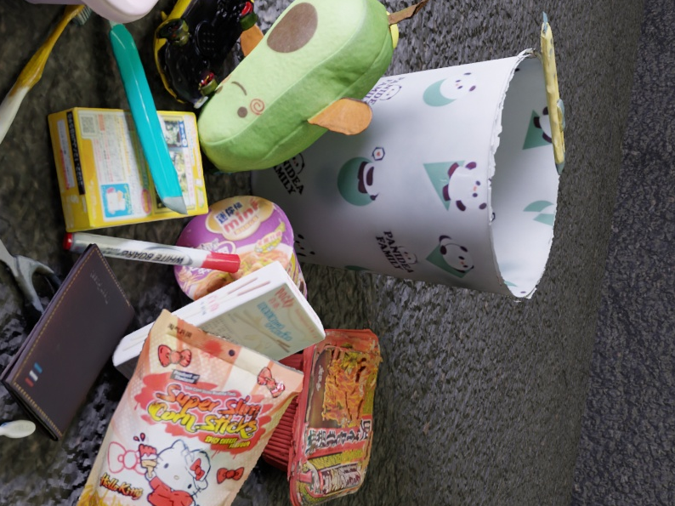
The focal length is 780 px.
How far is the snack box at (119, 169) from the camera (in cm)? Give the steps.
Edge pixels: (55, 169), (203, 169)
Physical span parallel to the image plane: about 11.6 cm
Apparent span = 203 - 55 = 148 px
Depth = focal length * physical span / apparent span = 780 * 11.6 / 148 = 61.1 cm
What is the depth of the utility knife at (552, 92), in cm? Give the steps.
Edge pixels: (542, 15), (563, 167)
Physical span parallel to the image plane: about 14.3 cm
Apparent span = sqrt((563 - 542)^2 + (167 - 15)^2) = 153 px
Depth = focal length * physical span / apparent span = 780 * 14.3 / 153 = 72.9 cm
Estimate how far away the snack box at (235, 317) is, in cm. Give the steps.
Edge pixels: (123, 375), (297, 288)
Physical span parallel to the image plane: about 16.0 cm
Apparent span = sqrt((297 - 123)^2 + (375 - 288)^2) = 195 px
Depth = focal length * physical span / apparent span = 780 * 16.0 / 195 = 64.0 cm
